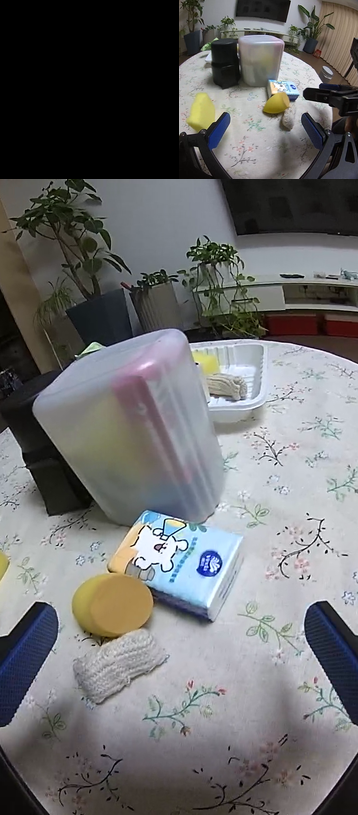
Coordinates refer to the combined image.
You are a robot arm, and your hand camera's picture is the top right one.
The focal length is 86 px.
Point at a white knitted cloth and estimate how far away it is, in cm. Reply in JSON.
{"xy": [289, 117], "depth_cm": 14.9}
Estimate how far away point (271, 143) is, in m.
0.133
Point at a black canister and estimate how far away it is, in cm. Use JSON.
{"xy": [225, 62], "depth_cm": 17.6}
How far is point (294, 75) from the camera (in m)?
0.313
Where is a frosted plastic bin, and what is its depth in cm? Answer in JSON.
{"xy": [260, 60], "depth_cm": 18.2}
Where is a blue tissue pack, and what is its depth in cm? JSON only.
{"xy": [283, 89], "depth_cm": 20.3}
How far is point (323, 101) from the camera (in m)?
0.097
